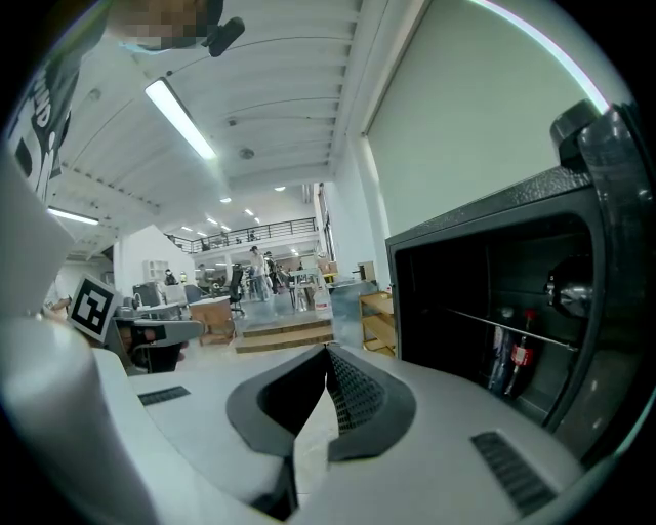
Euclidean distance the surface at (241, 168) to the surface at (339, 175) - 1.7 m.
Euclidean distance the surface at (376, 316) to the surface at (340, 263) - 2.1 m.
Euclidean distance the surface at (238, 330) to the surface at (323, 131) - 3.6 m.
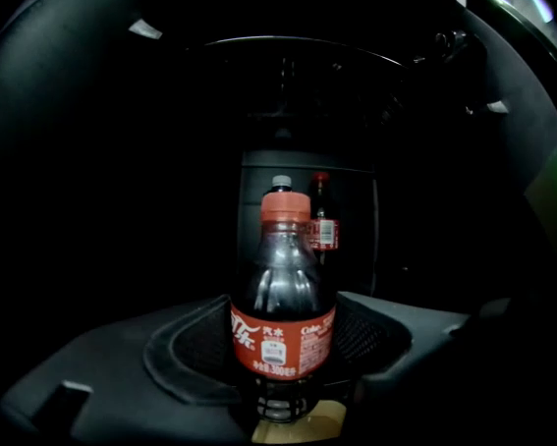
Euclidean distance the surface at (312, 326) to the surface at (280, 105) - 0.4 m.
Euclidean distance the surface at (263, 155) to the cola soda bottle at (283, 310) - 0.3 m.
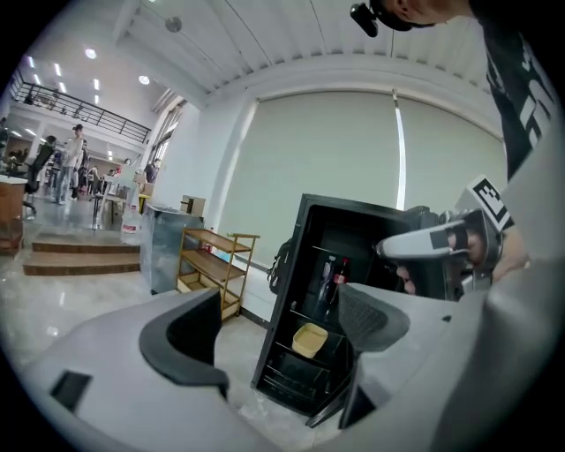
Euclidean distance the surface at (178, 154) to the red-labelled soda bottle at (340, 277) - 3.0 m.
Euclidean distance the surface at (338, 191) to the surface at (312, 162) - 0.4 m.
